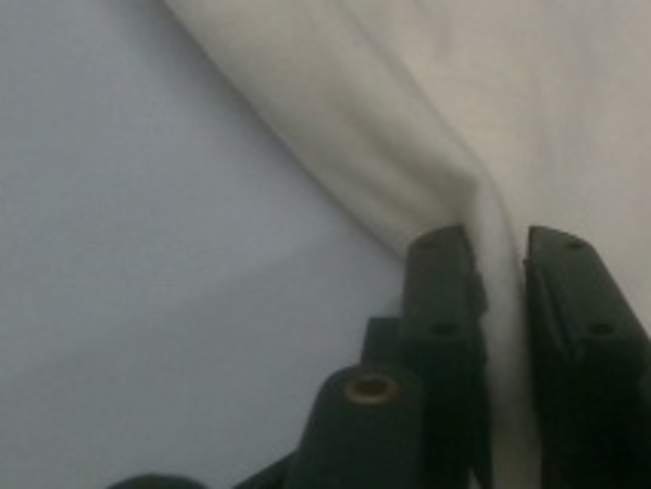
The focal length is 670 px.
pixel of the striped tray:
can't see any striped tray
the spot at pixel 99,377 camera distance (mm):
99
